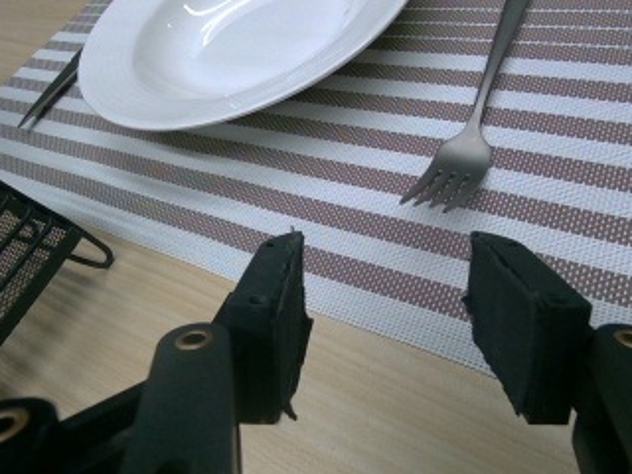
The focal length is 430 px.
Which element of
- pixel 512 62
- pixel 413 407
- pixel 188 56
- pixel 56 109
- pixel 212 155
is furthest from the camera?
pixel 56 109

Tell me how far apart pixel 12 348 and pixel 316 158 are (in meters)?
0.17

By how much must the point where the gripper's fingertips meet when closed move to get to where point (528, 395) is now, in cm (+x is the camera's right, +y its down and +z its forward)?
(1.9, 2.1, -4.0)

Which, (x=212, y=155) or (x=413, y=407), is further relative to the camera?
(x=212, y=155)

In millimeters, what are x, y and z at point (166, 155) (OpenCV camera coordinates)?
(-84, -46, 250)

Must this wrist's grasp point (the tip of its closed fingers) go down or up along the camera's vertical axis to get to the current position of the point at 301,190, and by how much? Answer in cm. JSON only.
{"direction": "up", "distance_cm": 2.8}

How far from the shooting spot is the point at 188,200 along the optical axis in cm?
22.5

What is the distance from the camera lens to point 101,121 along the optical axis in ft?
0.95

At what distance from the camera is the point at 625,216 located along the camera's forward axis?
5.74 inches

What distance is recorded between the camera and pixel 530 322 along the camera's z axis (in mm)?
68

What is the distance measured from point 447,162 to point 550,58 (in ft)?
0.26

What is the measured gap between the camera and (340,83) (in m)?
0.23

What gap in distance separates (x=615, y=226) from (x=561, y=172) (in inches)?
1.16

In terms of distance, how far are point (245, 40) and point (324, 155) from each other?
0.373 feet

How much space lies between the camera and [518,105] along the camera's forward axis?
186 millimetres

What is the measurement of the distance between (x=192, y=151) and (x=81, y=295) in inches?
3.64

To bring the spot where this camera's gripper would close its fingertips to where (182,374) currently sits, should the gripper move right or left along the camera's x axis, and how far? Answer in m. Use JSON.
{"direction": "left", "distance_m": 0.036}

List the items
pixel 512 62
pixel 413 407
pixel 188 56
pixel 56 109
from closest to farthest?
pixel 413 407
pixel 512 62
pixel 188 56
pixel 56 109

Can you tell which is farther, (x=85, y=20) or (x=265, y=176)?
(x=85, y=20)

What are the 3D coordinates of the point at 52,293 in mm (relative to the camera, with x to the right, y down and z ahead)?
(-130, 28, 223)

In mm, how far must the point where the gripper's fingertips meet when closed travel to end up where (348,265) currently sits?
63

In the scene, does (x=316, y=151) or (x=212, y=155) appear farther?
(x=212, y=155)

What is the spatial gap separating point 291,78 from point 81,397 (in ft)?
0.54

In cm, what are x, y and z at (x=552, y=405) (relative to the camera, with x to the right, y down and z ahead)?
(4.1, 2.9, 7.1)

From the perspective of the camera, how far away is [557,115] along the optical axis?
0.18 metres

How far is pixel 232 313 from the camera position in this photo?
7.4 centimetres

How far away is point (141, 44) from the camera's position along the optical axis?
276mm
